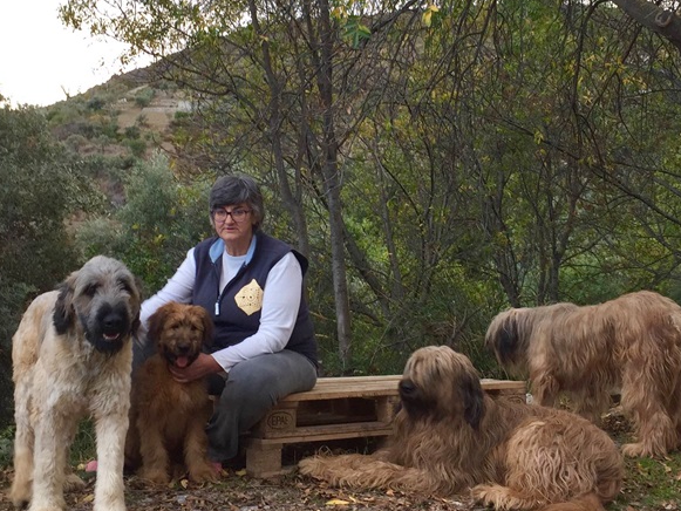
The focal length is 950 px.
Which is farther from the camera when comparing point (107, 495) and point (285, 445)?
point (285, 445)

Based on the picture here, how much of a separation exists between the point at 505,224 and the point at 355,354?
202cm

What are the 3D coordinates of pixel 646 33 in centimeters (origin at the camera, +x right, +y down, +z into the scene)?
(298, -216, 912)

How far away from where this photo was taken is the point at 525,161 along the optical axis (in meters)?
9.30

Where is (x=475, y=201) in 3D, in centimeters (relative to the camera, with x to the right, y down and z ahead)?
(133, -54, 927)

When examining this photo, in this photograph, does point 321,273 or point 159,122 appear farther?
point 159,122

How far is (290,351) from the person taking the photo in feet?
18.9

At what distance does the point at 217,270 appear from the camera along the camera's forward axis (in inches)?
230

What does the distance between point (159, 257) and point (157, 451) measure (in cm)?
462

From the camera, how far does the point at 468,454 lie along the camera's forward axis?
5260 millimetres

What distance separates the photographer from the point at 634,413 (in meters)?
6.01

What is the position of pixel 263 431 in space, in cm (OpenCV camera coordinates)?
(-46, 104, 560)

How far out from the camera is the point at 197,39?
28.1ft

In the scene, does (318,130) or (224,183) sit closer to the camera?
(224,183)

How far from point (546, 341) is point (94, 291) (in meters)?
3.09

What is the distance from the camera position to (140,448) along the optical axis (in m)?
5.54

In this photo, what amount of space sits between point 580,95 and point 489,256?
179 centimetres

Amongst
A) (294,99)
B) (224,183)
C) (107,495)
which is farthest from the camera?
(294,99)

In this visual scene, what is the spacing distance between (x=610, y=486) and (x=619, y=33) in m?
5.06

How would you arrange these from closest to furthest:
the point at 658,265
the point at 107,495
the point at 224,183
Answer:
1. the point at 107,495
2. the point at 224,183
3. the point at 658,265

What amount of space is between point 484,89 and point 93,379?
5256 mm

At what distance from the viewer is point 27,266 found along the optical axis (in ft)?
27.4

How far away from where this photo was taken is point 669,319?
5966 millimetres
